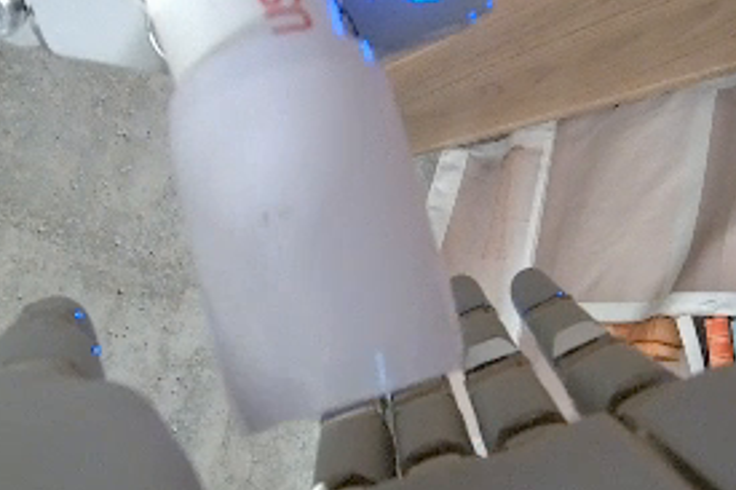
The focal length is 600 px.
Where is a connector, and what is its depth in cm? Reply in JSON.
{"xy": [285, 196], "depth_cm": 7.5}
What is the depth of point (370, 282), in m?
0.074
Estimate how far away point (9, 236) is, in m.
0.659
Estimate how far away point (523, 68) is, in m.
0.602
